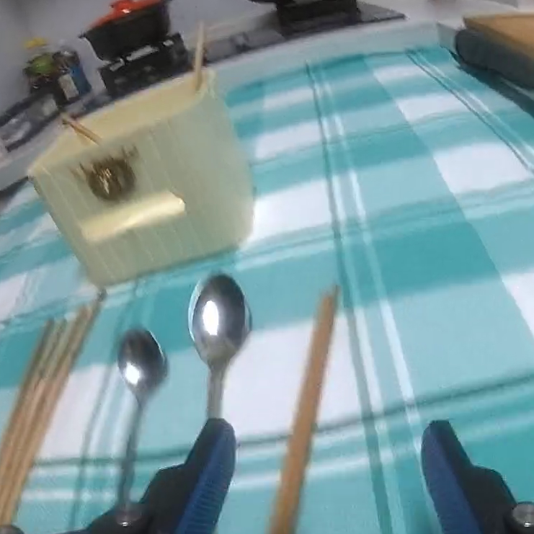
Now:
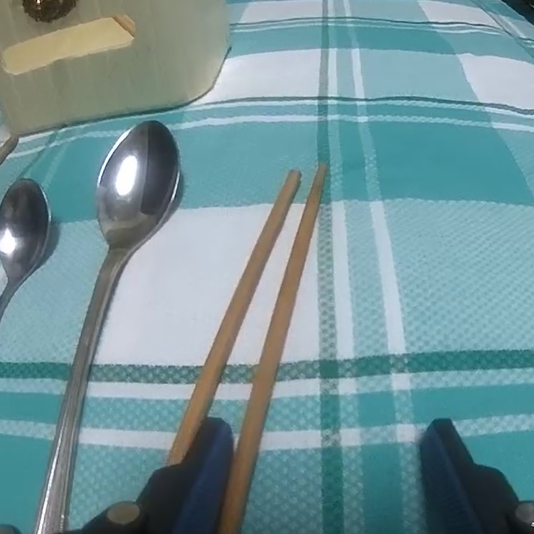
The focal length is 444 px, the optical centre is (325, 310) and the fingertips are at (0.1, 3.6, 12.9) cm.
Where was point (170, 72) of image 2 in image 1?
[218, 226]
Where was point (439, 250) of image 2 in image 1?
[430, 326]
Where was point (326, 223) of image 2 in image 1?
[352, 322]
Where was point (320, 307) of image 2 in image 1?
[356, 378]
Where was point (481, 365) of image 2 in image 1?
[464, 394]
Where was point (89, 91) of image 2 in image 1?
[158, 250]
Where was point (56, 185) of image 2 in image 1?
[154, 326]
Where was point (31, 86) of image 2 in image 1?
[110, 250]
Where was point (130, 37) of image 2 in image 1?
[182, 205]
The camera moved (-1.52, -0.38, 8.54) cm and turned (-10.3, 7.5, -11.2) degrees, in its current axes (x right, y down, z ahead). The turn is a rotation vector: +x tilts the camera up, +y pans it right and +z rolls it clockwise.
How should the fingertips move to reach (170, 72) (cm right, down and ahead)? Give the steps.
Match in image 1: (218, 226)
Lens distortion: too large to triangulate
Estimated depth ≈ 21.9 cm
Right of the camera ≈ -9.0 cm
Down from the camera ≈ -13.8 cm
From the fingertips = (right, down, depth) - fingertips = (-9.0, -13.8, 21.9) - (0.1, 3.6, 12.9) = (-9.1, -17.4, 9.0) cm
Between the fingers? no
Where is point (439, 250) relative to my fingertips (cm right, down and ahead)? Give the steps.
Match in image 1: (430, 326)
Lens distortion: small
Without the rotation = (430, 326) rotated by (10.3, -7.5, 11.2) degrees = (374, 261)
Shift in x = 374 - 439 = -65 px
Pixels from centre = 374 - 325 = 49 px
Depth = (focal length × move right - pixels from centre × move ahead) / shift = (444 × (-1.52) - 49 × 8.54) / (-65) = (-674.88 - 418.46) / (-65) = -1093.34 / (-65) = 16.8 cm
Right of the camera ≈ 4.4 cm
Down from the camera ≈ -2.4 cm
From the fingertips = (right, down, depth) - fingertips = (4.4, -2.4, 16.8) - (0.1, 3.6, 12.9) = (4.3, -6.0, 3.9) cm
Between the fingers? no
